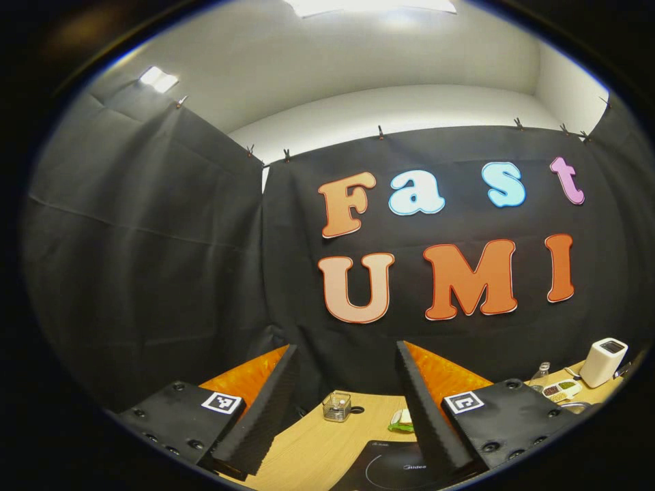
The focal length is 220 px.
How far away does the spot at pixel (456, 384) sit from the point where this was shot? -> Approximately 7.0 cm
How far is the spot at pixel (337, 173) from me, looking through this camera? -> Approximately 82.1 cm
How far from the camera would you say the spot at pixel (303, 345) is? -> Approximately 77.7 cm
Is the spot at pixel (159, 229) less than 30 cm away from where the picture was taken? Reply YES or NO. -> NO
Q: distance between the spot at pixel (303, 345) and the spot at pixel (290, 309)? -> Approximately 17.8 cm
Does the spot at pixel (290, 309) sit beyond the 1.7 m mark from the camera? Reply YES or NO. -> NO
